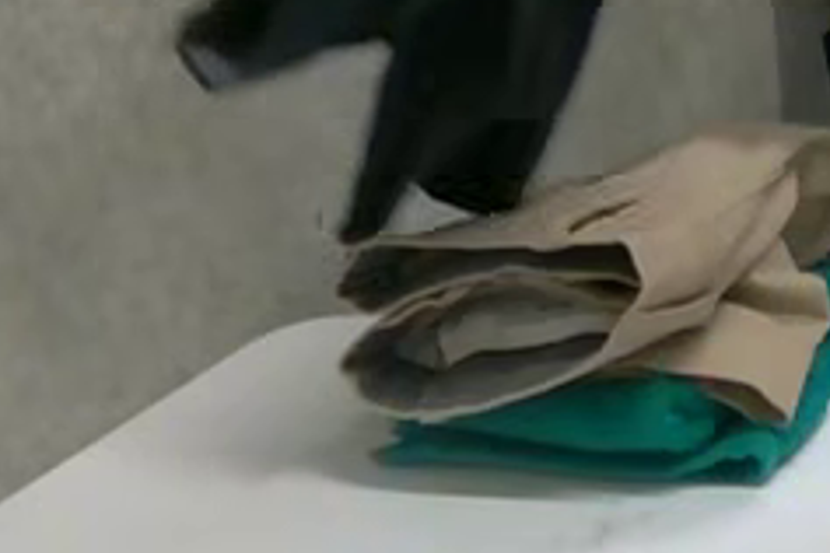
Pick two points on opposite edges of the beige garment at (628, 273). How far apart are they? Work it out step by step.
Actual size ~ 20.2 cm
Edges: (348, 273), (807, 273)
Size in the image = 807 - 348 = 459 px
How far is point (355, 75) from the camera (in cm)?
105.3
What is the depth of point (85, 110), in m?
0.849
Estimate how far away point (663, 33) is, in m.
1.451
